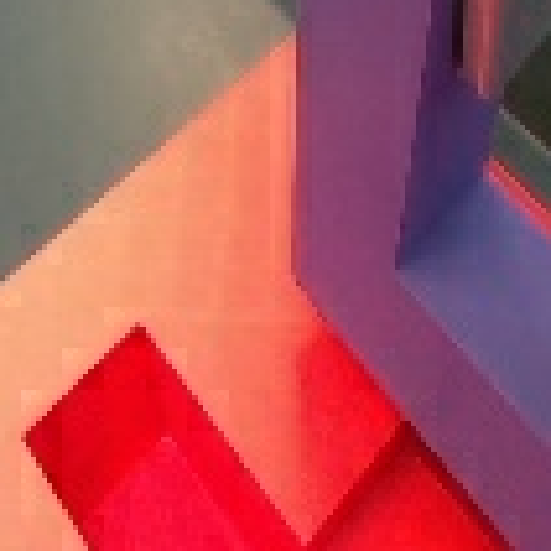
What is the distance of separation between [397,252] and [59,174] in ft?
0.59

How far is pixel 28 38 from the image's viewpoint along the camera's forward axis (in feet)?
1.11

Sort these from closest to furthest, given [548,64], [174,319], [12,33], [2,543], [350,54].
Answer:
[350,54] < [2,543] < [174,319] < [548,64] < [12,33]

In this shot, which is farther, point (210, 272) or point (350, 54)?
point (210, 272)

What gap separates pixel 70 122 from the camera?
319 millimetres

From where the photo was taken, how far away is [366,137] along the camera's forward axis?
15.1 cm

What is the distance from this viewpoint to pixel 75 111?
321 millimetres

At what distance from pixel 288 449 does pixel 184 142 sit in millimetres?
79

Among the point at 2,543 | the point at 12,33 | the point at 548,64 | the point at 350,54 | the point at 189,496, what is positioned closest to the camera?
the point at 350,54

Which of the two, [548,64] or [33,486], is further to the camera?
[548,64]

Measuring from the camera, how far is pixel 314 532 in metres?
0.19

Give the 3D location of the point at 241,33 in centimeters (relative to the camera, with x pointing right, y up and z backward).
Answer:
(-1.4, 7.6, -33.6)

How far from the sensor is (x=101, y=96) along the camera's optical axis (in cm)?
32.4

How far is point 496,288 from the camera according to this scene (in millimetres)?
164

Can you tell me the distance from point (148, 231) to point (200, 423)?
0.141 ft

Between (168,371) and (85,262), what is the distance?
3.3 cm

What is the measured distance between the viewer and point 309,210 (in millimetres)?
180

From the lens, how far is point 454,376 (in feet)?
0.54

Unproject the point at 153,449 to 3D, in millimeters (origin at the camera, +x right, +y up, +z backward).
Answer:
(-35, -37, -248)

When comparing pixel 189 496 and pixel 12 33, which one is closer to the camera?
pixel 189 496

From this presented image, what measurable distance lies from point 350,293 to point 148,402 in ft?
0.25

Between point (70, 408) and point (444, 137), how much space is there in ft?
0.36

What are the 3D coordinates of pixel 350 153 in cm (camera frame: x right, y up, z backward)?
(1.5, 1.8, -15.8)
